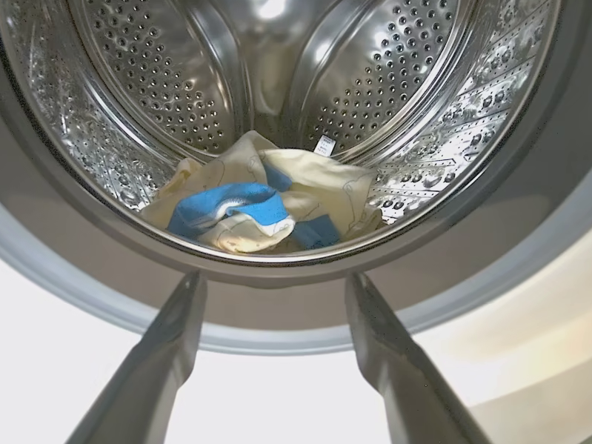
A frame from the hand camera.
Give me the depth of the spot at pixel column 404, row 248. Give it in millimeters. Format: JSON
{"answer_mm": 249}
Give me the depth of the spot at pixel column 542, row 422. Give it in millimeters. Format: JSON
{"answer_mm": 303}
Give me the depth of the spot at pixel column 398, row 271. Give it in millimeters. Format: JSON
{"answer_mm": 237}
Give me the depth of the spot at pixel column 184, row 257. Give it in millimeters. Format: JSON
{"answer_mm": 263}
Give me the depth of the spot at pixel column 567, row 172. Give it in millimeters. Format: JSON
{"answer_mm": 171}
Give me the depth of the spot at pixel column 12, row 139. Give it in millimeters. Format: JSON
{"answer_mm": 179}
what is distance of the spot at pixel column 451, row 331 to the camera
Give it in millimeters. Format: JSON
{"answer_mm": 244}
